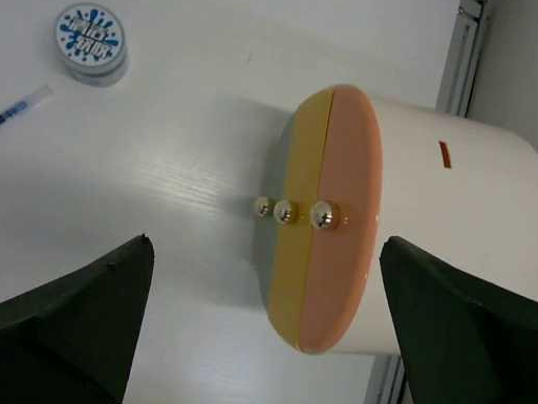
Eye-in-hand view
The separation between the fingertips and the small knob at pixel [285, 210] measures 22 centimetres.
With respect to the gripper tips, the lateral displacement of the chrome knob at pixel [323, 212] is 4 centimetres right.
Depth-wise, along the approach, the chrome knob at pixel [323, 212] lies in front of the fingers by 10 centimetres.
